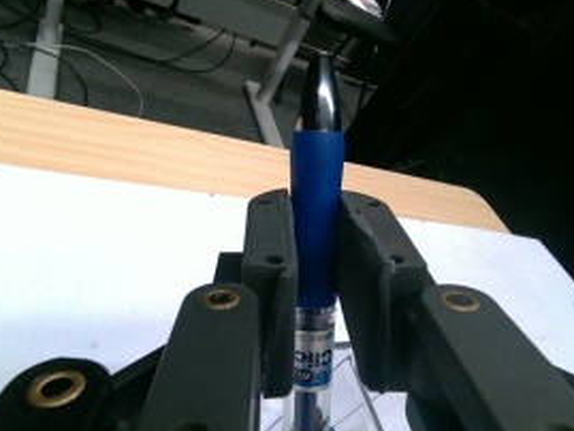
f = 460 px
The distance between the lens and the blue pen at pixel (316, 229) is 10.3cm.
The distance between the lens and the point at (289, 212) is 10.1cm.
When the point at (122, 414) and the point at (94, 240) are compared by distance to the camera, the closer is the point at (122, 414).
